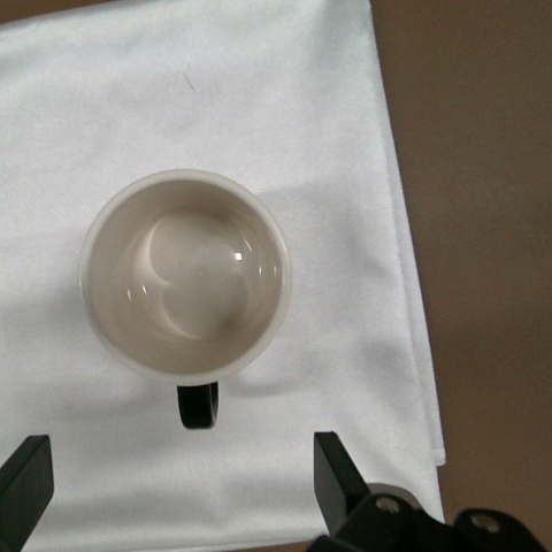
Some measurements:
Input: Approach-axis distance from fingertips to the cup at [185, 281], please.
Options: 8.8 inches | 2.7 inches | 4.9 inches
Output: 4.9 inches
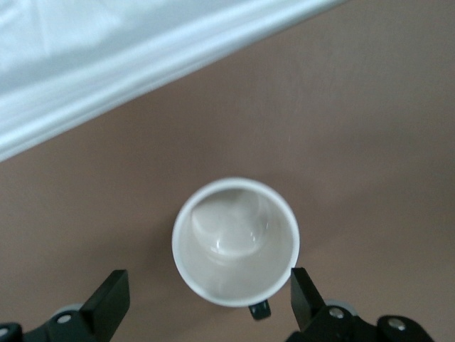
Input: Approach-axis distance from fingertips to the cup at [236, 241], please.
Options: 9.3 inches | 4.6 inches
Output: 4.6 inches
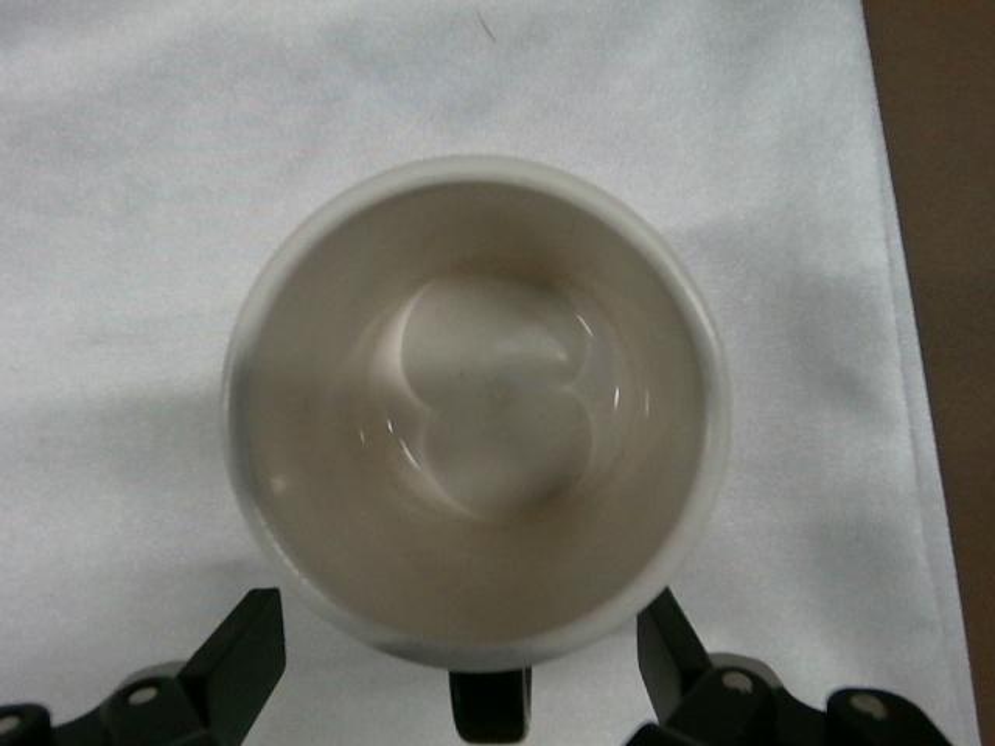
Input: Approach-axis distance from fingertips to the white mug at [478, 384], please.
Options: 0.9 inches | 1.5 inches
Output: 1.5 inches
